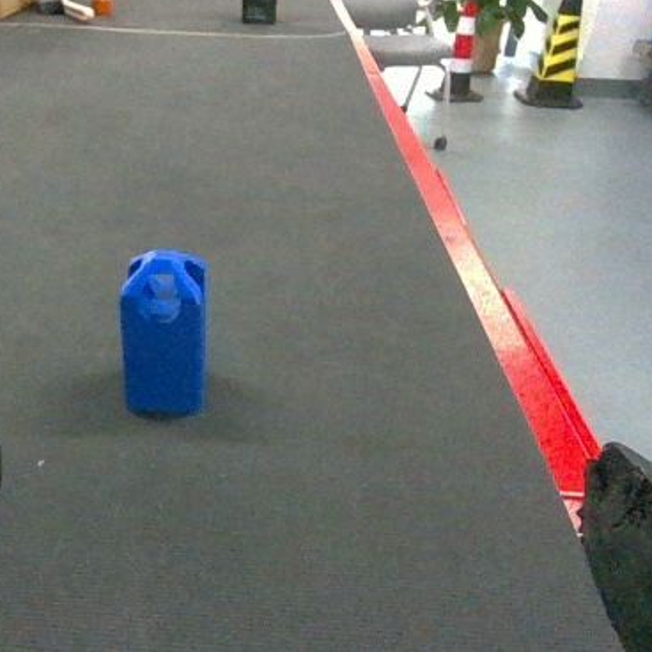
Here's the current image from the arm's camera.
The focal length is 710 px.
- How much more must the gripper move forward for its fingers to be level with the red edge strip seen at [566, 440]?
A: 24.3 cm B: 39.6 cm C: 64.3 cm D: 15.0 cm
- A
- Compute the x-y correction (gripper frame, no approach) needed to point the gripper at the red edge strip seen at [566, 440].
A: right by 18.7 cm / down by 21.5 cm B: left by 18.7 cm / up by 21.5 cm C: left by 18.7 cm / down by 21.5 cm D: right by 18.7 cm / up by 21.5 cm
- A
